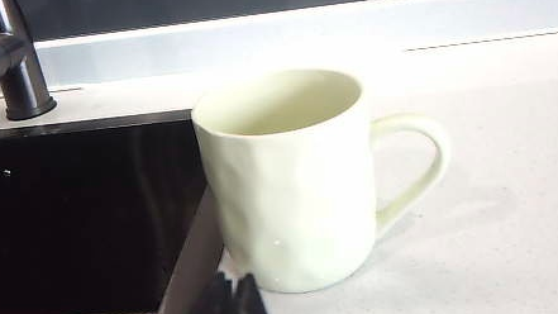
How wide do my fingers need to spread to hold the mug at 289,177? Roughly is fine.
=> 12 centimeters
Please report the distance between the lens and the mug at 289,177. Roughly is fine.
=> 26 centimeters
